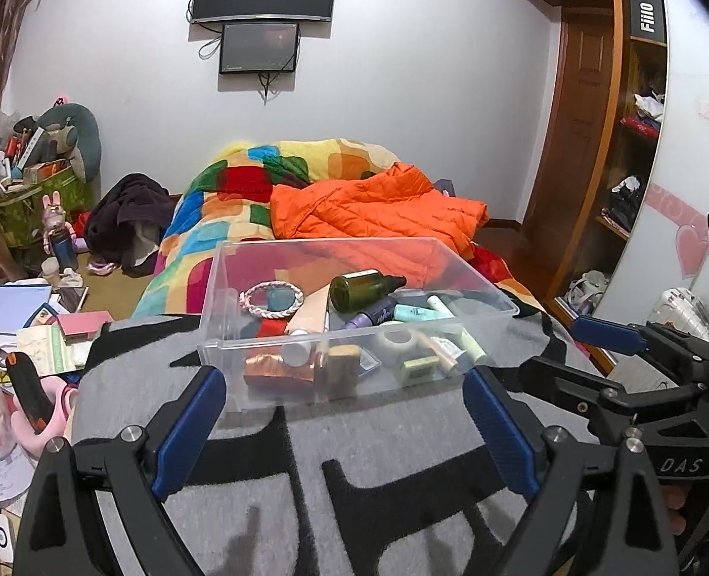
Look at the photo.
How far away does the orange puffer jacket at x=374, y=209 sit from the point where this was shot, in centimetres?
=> Around 65.6 centimetres.
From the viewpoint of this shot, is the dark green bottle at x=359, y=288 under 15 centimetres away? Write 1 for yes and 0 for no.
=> 0
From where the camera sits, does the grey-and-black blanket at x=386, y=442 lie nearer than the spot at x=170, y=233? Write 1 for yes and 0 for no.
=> 1
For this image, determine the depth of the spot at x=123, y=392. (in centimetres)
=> Around 20.0 centimetres.
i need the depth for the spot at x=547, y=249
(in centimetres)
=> Around 205.2 centimetres.
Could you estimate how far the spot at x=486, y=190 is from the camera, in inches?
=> Around 84.7 inches.
